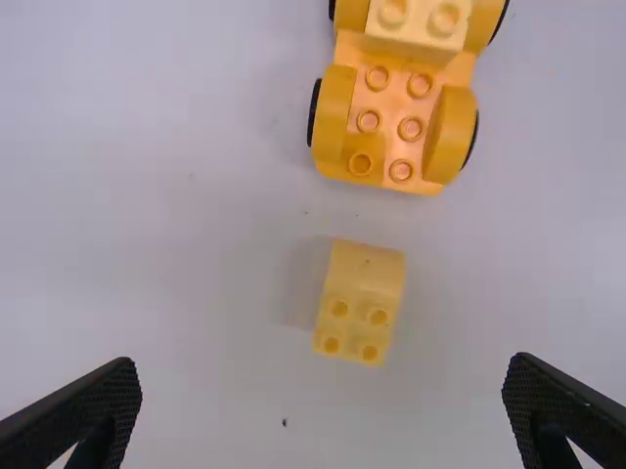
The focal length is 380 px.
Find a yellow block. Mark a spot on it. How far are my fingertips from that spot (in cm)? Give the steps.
Where the fingertips would meet: at (323, 376), depth ≈ 9.5 cm
Yellow block: at (361, 302), depth ≈ 15.2 cm
Ahead = object depth − fingertip depth = 15.2 − 9.5 = 5.7 cm
Right of the fingertips ≈ 1.5 cm
Down from the fingertips ≈ -0.9 cm
Straight-line distance = √(ahead² + right² + down²) = √(5.7² + 1.5² + (-0.9)²) = 6.0 cm
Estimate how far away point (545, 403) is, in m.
0.08
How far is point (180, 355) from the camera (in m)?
0.19
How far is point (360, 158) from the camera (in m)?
0.14
